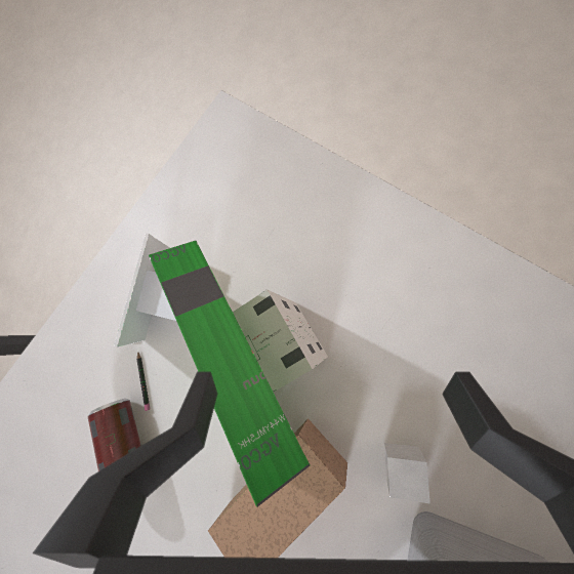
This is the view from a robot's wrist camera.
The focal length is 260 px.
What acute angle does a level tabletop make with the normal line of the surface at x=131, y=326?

Approximately 21°.

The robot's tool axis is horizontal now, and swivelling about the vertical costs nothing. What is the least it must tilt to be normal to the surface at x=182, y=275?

Approximately 58°.

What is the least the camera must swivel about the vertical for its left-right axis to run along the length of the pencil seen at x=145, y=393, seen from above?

Approximately 71°.

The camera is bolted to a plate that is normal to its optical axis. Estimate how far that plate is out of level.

Approximately 18°.

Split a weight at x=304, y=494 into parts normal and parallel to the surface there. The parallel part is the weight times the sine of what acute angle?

Approximately 0°.

